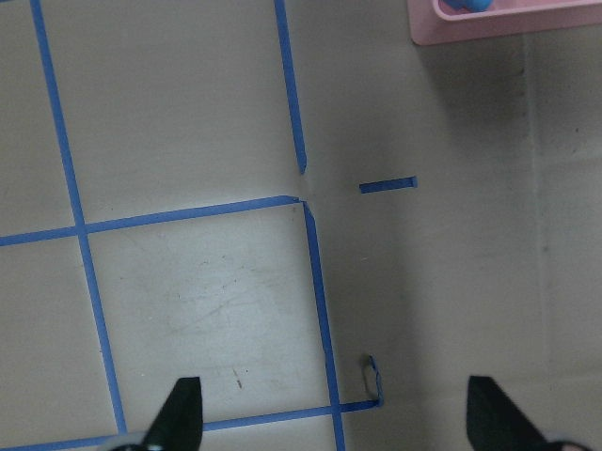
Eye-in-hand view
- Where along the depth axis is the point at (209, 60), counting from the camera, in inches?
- 17.3 inches
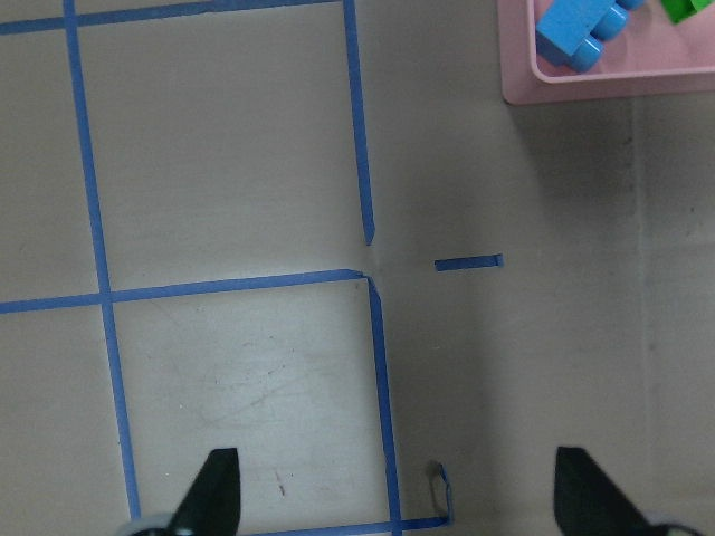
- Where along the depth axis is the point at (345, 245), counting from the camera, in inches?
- 18.1 inches
